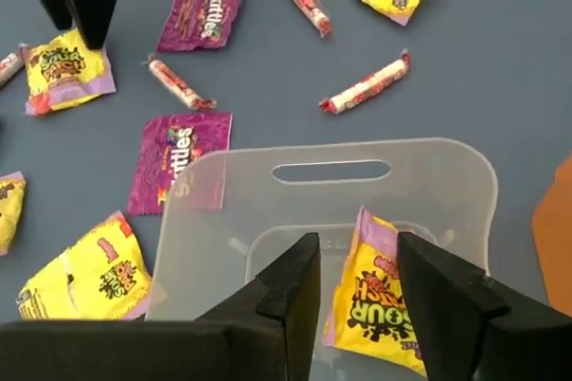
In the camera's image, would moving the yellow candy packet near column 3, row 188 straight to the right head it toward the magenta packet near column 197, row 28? yes
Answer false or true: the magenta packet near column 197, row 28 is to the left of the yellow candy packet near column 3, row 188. false
